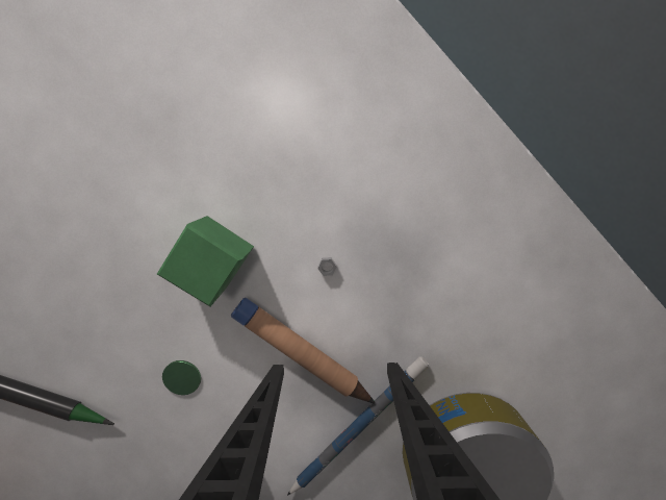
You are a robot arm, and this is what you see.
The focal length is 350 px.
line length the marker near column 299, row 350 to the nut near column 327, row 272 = 2 inches
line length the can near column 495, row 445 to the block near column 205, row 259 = 7 inches
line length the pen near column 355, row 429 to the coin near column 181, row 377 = 5 inches
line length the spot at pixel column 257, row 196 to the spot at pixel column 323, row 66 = 3 inches
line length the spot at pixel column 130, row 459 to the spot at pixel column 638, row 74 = 26 inches
